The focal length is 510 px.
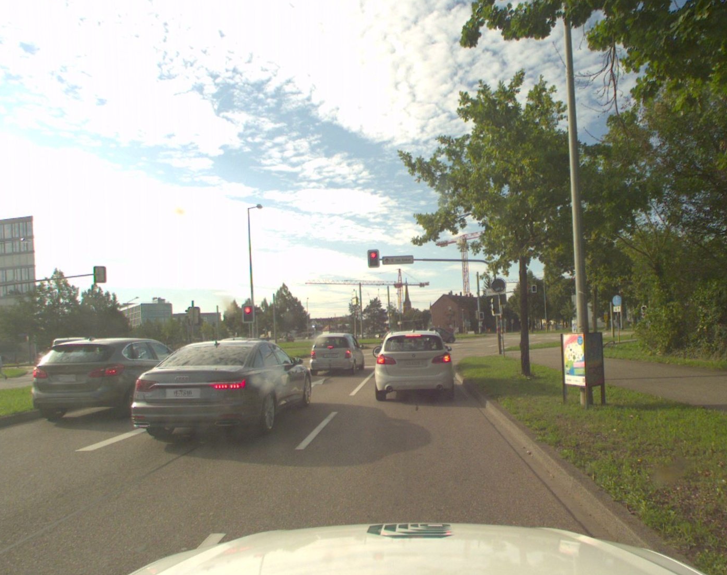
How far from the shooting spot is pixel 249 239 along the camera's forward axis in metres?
33.3

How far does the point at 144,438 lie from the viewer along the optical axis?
7041 mm

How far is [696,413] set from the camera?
6701mm

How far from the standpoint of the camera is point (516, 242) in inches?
508

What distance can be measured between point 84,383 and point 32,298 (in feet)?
263

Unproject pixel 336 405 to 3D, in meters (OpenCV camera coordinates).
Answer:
(-0.54, 2.51, 10.81)

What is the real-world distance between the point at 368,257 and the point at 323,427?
20.6 meters

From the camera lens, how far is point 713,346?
12695mm

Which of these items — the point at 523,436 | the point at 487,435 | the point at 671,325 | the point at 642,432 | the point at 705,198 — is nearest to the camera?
the point at 642,432

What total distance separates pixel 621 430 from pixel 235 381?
16.9 feet

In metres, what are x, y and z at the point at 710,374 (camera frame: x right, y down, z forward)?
(7.93, 1.94, 10.85)

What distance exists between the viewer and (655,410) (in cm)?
725

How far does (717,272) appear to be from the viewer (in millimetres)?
14096

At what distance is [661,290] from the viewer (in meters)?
15.2

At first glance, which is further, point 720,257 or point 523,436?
point 720,257

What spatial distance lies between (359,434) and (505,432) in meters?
2.20

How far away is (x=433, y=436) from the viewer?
23.6ft

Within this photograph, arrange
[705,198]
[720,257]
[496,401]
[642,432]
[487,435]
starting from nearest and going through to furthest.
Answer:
[642,432]
[487,435]
[496,401]
[705,198]
[720,257]

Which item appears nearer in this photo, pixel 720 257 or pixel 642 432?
pixel 642 432

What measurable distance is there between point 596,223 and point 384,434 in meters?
8.00

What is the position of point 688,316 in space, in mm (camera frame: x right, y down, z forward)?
(9432, 826, 13967)

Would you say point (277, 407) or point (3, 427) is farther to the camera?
point (3, 427)

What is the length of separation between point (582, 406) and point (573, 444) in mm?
2706
